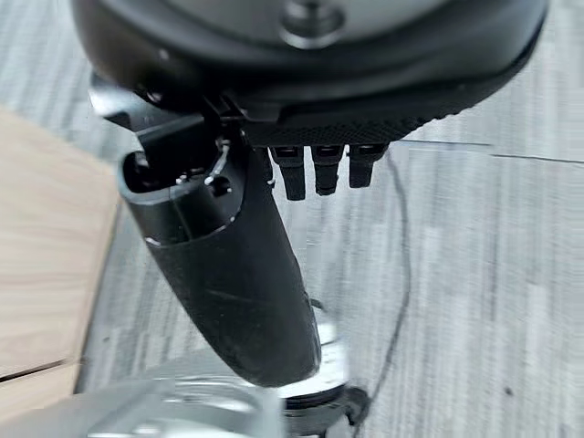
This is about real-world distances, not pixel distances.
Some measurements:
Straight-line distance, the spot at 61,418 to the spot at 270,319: 14 cm.
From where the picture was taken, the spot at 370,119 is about 6 cm away.
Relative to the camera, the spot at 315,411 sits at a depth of 26 cm.
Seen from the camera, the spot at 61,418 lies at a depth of 14 cm.
